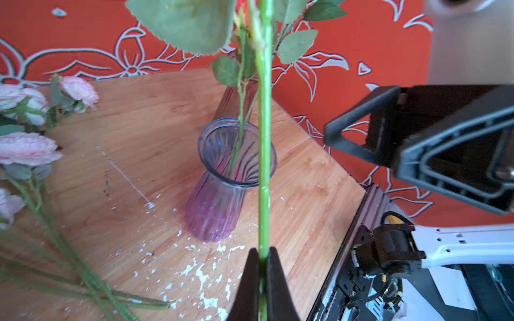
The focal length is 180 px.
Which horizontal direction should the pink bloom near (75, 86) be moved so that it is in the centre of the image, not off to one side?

Right

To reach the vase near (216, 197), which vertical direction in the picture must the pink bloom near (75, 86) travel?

Down

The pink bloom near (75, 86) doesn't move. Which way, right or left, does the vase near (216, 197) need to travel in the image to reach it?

Left

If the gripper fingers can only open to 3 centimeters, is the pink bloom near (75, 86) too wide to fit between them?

Yep

